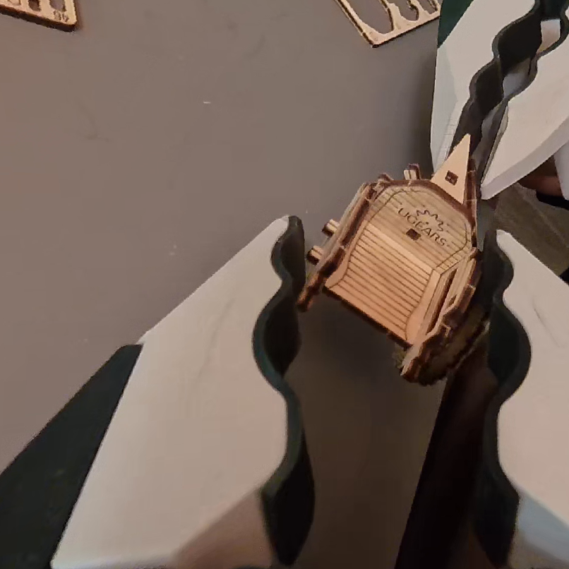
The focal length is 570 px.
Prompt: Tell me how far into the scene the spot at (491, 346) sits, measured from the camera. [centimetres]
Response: approx. 10.6 cm

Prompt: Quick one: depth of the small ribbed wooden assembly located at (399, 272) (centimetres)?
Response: approx. 13.4 cm

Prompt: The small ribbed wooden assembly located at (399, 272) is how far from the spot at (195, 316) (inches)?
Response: approx. 2.1 in

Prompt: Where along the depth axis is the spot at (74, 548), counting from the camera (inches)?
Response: approx. 2.8 in

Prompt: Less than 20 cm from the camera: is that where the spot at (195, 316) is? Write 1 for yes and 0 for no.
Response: 1

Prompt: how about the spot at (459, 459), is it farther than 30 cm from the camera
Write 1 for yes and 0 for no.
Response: 0

